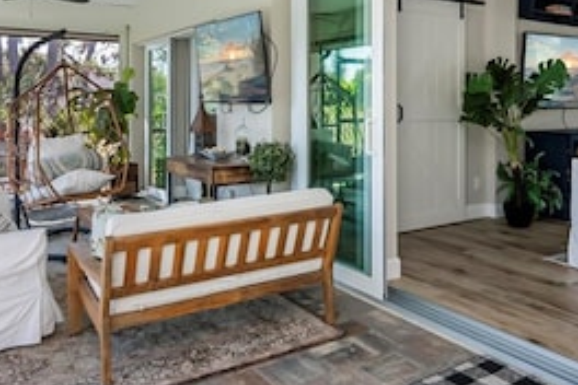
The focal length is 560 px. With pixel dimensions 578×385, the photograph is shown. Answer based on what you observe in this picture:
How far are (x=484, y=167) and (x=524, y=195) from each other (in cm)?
61

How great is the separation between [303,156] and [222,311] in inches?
57.2

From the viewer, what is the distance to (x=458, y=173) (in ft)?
18.5

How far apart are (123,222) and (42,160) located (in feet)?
13.4

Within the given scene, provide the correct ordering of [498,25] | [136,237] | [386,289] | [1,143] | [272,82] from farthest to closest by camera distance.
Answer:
[1,143], [498,25], [272,82], [386,289], [136,237]

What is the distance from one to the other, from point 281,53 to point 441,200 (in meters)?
2.24

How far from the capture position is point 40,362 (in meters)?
3.00

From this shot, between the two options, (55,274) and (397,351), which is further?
(55,274)

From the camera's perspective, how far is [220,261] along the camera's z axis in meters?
3.01

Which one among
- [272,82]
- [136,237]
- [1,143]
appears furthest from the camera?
[1,143]

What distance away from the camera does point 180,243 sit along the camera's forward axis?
9.17ft

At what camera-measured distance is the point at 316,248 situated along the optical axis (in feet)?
11.0

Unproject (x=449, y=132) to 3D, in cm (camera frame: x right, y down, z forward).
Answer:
(161, -63, 551)

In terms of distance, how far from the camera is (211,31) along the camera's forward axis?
5247 mm

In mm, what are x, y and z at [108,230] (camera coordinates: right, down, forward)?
(-827, 152, 2638)

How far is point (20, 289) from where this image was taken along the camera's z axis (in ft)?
10.1

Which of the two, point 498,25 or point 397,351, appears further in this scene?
point 498,25

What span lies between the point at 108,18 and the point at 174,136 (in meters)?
1.95

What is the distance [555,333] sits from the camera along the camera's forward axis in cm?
313

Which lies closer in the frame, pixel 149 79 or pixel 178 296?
pixel 178 296

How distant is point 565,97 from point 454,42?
1.73 metres

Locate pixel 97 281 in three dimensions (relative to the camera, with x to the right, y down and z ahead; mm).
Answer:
(-929, 403, 2834)

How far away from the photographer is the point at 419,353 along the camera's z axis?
3055 mm
